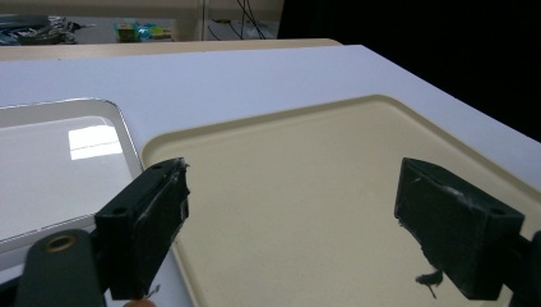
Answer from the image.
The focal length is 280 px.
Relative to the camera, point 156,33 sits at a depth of 176 centimetres.
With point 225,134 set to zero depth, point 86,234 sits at -24 centimetres.
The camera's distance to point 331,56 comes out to 56 centimetres.
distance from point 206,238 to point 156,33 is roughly 188 centimetres
